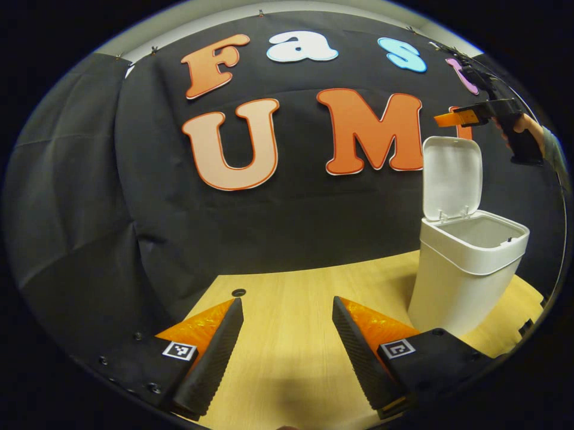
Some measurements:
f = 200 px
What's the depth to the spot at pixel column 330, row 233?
0.639m
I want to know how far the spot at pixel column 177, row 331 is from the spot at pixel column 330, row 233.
0.600m
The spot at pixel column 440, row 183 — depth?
0.306m
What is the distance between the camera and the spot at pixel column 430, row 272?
0.263m
